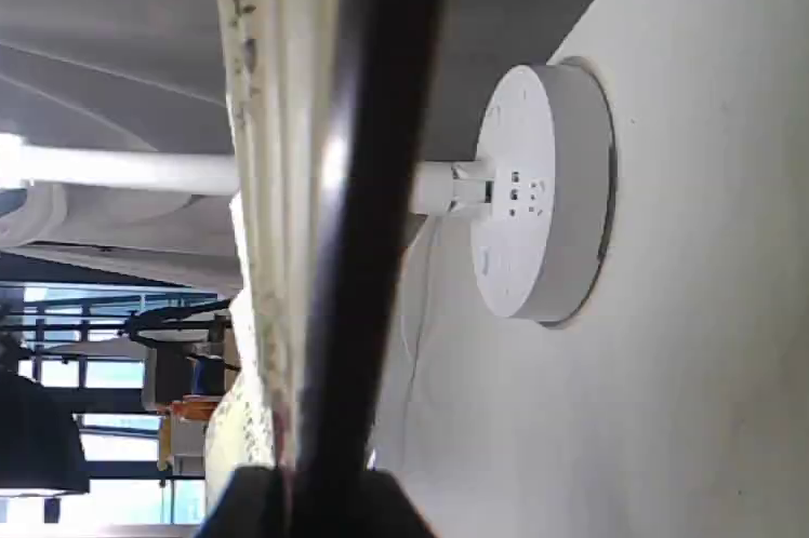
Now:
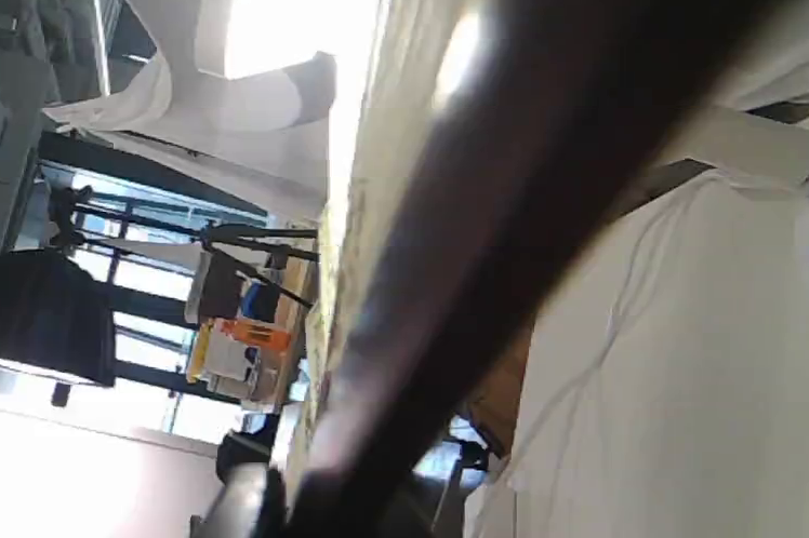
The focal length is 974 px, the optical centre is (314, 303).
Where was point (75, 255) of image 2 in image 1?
[26, 369]
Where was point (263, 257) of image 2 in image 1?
[202, 334]
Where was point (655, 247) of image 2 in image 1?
[430, 271]
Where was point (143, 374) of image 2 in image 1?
[120, 470]
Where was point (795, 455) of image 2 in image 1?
[521, 441]
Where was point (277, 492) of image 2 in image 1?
on the gripper
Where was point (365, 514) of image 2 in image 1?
on the gripper
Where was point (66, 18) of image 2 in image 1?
out of view
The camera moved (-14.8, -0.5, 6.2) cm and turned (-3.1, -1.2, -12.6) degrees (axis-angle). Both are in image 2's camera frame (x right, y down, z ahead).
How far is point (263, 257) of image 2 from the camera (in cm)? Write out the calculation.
In image 1: (202, 334)
Lens distortion: small
With the camera's turn undone = (202, 334) rotated by (3.1, 1.2, 12.6) degrees = (224, 259)
Parallax in x = 224 - 263 = -39 px
Pixels from centre = 224 - 314 = -90 px
Depth = (focal length * move right - pixels from centre * move ahead) / parallax = (974 * (-14.8) - (-90) * 6.2) / (-39) = (-14415.2 - (-558)) / (-39) = -13857.2 / (-39) = 355.3 cm
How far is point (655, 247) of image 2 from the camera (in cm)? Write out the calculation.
In image 1: (430, 271)
Lens distortion: small
With the camera's turn undone = (430, 271) rotated by (3.1, 1.2, 12.6) degrees = (461, 247)
Parallax in x = 461 - 655 = -194 px
Pixels from centre = 461 - 314 = 147 px
Depth = (focal length * move right - pixels from centre * move ahead) / parallax = (974 * (-14.8) - 147 * 6.2) / (-194) = (-14415.2 - 911.4) / (-194) = -15326.6 / (-194) = 79.0 cm
